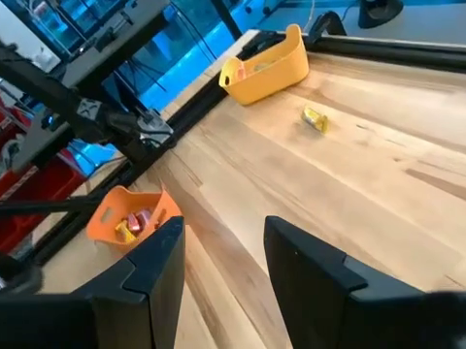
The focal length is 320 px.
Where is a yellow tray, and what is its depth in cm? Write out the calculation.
Location: (254, 78)
Edge pixels: (226, 91), (304, 47)
Size in pixels = sqrt((304 - 226)**2 + (91 - 47)**2) = 90 px
Actual size ~ 14.4 cm
Distance = focal length * actual size / size in pixels = 320 * 14.4 / 90 = 51.2 cm
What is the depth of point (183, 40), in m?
3.42
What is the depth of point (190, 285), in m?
0.40
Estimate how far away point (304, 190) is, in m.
0.39
